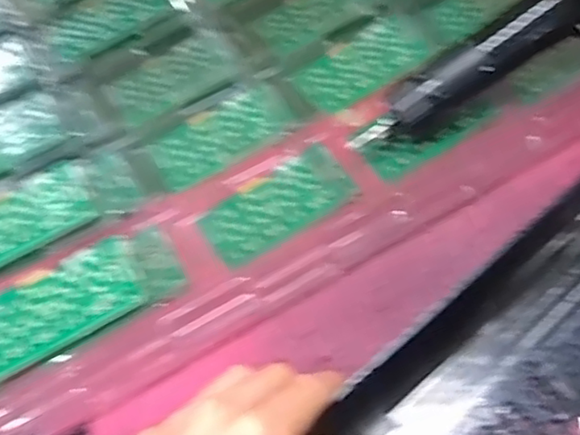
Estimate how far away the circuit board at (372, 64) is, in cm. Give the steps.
Edge pixels: (307, 101), (416, 27)
Real size: about 9.4 cm
Size in pixels = sqrt((416 - 307)^2 + (101 - 27)^2) = 132 px
Focal length: about 640 px
Distance = focal length * real size / size in pixels = 640 * 9.4 / 132 = 45.6 cm
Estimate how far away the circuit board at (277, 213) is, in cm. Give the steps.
Edge pixels: (212, 247), (342, 168)
Real size: about 9.5 cm
Size in pixels = sqrt((342 - 212)^2 + (247 - 168)^2) = 152 px
Distance = focal length * real size / size in pixels = 640 * 9.5 / 152 = 40.0 cm
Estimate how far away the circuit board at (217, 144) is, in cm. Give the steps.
Edge pixels: (160, 176), (285, 104)
Real size: about 9.7 cm
Size in pixels = sqrt((285 - 160)^2 + (176 - 104)^2) = 144 px
Distance = focal length * real size / size in pixels = 640 * 9.7 / 144 = 43.1 cm
